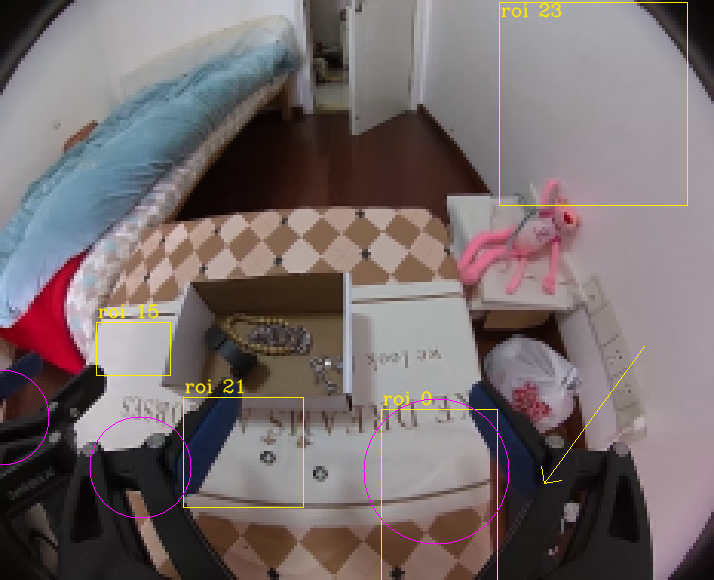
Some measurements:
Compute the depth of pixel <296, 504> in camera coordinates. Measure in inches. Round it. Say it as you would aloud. Eight inches.
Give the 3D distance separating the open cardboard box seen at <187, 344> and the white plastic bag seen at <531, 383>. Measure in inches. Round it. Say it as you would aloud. Twenty-seven inches.
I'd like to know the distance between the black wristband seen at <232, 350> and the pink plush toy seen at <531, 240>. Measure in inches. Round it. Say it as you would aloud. Thirty inches.
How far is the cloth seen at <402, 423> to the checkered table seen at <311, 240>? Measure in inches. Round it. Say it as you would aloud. Eleven inches.
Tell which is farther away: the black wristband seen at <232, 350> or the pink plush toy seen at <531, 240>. The pink plush toy.
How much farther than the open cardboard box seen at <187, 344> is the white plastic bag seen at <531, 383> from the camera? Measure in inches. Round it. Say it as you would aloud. Eleven inches.
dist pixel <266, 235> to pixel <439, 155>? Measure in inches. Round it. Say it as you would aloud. Fifty-seven inches.
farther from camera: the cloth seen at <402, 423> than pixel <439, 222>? No.
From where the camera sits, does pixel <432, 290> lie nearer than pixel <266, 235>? Yes.
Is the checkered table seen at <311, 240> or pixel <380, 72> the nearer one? The checkered table seen at <311, 240>.
